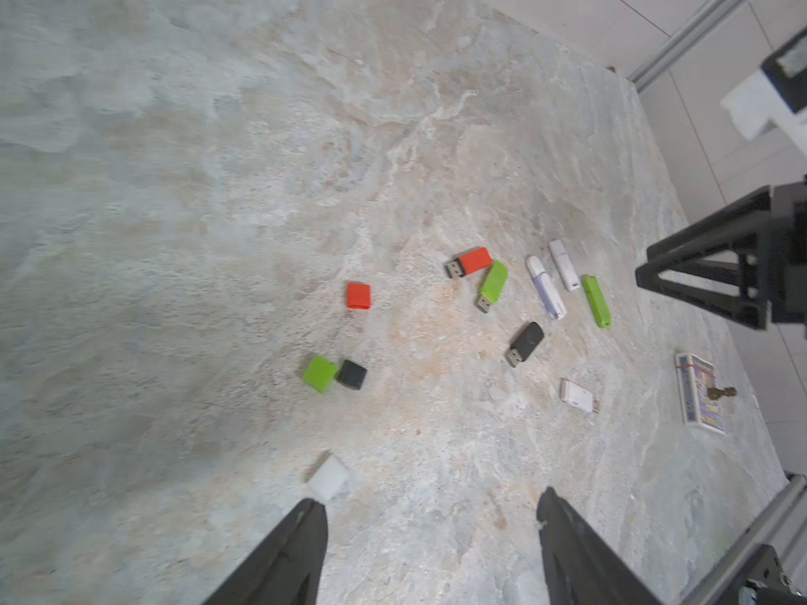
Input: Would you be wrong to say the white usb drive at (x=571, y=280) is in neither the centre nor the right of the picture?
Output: yes
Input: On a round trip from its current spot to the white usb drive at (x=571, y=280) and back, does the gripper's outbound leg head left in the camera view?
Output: no
